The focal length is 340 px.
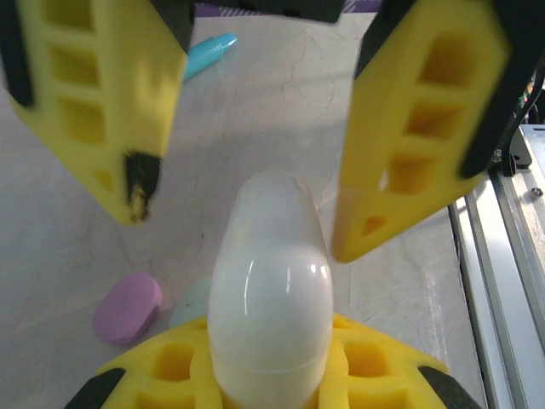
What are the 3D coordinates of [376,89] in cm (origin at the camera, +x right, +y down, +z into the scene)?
(2.7, -2.8, 8.1)

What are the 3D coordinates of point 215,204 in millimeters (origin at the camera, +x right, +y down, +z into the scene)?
(-55, -1, 351)

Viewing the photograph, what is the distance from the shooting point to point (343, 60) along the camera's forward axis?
481 millimetres

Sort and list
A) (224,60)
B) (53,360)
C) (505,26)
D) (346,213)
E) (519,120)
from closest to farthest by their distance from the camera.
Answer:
(505,26) → (346,213) → (53,360) → (519,120) → (224,60)

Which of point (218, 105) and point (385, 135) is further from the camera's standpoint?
point (218, 105)

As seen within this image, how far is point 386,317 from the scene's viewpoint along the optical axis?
0.27 metres

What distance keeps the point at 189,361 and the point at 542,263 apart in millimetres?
329

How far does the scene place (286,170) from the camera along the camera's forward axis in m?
0.37

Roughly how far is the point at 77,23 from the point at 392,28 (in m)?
0.07

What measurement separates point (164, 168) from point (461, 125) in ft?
1.18

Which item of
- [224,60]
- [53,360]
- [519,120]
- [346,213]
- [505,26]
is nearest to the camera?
[505,26]

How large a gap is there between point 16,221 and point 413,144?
42.5cm

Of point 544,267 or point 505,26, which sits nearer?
point 505,26

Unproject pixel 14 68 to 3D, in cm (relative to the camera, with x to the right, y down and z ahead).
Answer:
(-5.4, -2.9, 7.0)

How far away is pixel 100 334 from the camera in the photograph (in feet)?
0.85

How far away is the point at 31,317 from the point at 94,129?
0.970ft

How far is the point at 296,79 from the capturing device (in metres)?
0.47

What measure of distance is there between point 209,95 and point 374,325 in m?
0.36

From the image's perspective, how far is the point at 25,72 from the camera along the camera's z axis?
71 mm

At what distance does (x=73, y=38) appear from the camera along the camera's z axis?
2.63 inches

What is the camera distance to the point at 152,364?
0.207ft

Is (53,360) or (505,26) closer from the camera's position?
(505,26)

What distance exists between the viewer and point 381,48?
0.276ft
